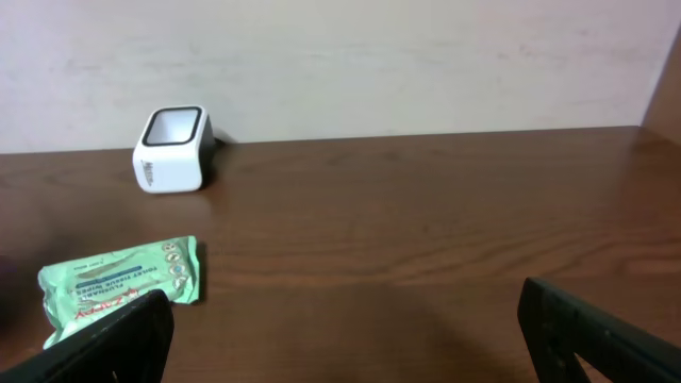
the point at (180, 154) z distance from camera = 17.5 inches
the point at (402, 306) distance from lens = 11.6 inches
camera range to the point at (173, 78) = 21.7 inches
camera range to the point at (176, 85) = 22.0 inches
